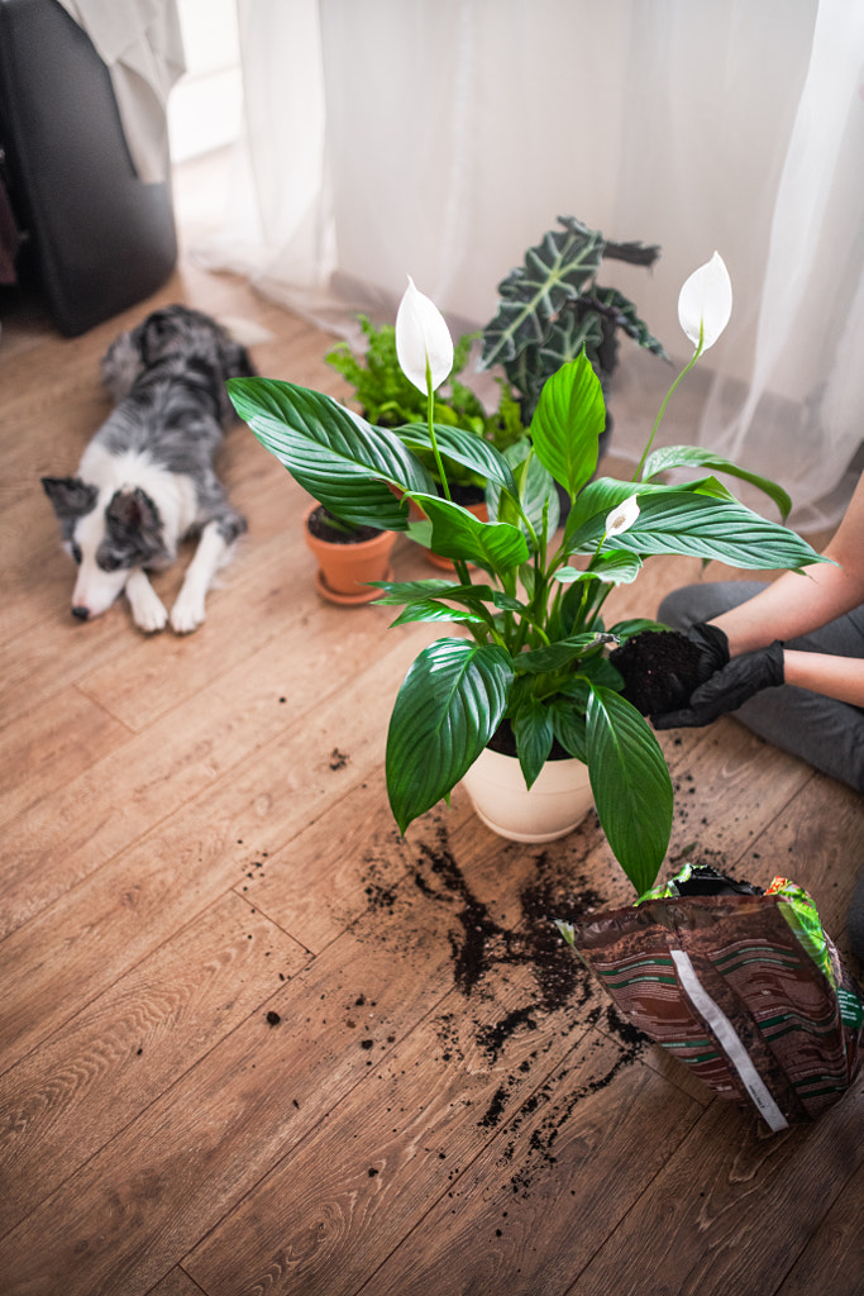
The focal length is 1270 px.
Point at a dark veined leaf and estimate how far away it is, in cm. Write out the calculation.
Pixel: (712, 534)
Opposite edges: (611, 537), (824, 560)
Size in the image = sqrt((824 - 611)^2 + (560 - 537)^2) = 214 px
True size ≈ 21.4 cm
Distance = focal length * true size / size in the image = 1270 * 21.4 / 214 = 127.0 cm
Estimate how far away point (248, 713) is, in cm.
190.3
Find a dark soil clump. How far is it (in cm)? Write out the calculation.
Pixel: (657, 670)
Opposite edges: (621, 646), (691, 692)
Size in the image = sqrt((691 - 621)^2 + (692 - 646)^2) = 84 px
True size ≈ 10.3 cm
Distance = focal length * true size / size in the image = 1270 * 10.3 / 84 = 155.7 cm
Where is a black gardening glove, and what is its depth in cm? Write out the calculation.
Pixel: (728, 689)
Opposite edges: (657, 729), (781, 654)
Size in the image = sqrt((781 - 657)^2 + (729 - 654)^2) = 145 px
True size ≈ 17.7 cm
Distance = focal length * true size / size in the image = 1270 * 17.7 / 145 = 155.0 cm
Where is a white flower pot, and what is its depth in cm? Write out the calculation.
Pixel: (526, 804)
Opposite edges: (466, 787), (591, 805)
Size in the image = sqrt((591 - 466)^2 + (805 - 787)^2) = 126 px
True size ≈ 16.1 cm
Distance = focal length * true size / size in the image = 1270 * 16.1 / 126 = 162.3 cm
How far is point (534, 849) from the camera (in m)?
1.71
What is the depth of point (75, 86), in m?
2.37
